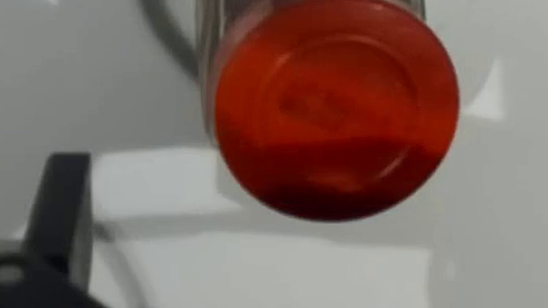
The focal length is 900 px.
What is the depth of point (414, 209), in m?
0.286
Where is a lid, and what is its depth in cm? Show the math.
Position in the image: (338, 89)
Edges: (243, 14), (416, 187)
Apparent size = sqrt((416 - 243)^2 + (187 - 14)^2) = 245 px
Physical size ≈ 4.4 cm
Depth = focal length * physical size / apparent size = 900 * 4.4 / 245 = 16.2 cm
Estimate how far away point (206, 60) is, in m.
0.194
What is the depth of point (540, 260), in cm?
29.2
